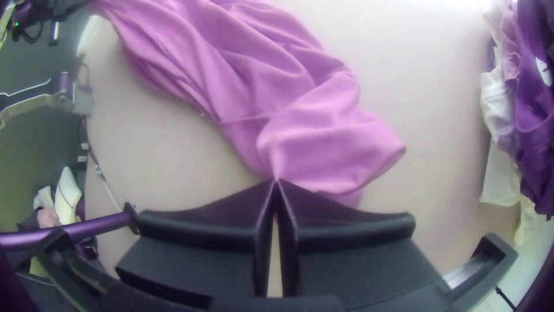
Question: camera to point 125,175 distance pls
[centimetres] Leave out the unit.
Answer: 27.8

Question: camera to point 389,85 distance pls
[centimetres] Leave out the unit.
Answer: 17.5

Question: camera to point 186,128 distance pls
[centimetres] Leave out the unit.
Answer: 23.8

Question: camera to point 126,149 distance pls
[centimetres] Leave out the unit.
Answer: 27.8

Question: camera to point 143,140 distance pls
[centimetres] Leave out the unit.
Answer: 26.4

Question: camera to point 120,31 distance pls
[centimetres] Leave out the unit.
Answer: 20.3

